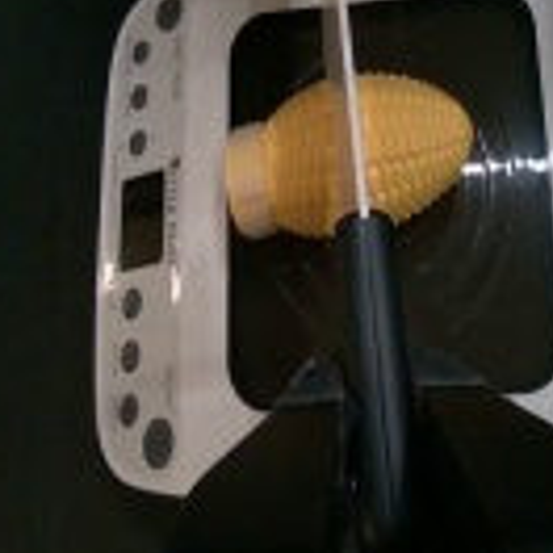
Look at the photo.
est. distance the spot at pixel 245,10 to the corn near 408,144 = 3.6 inches.
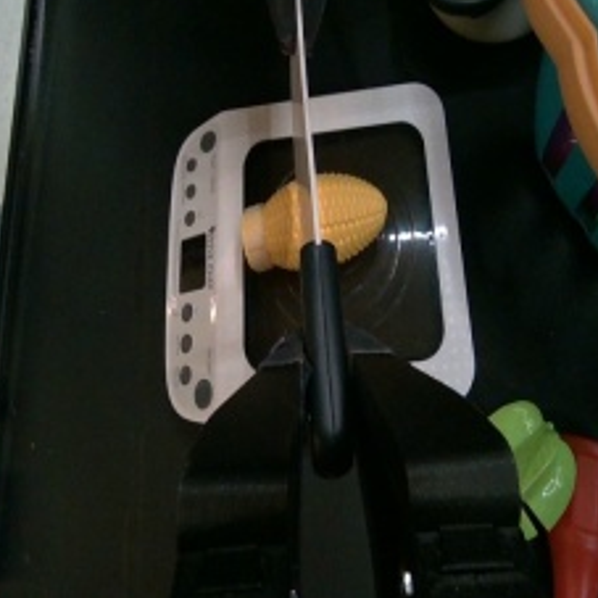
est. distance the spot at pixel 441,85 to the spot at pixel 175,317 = 8.7 inches.
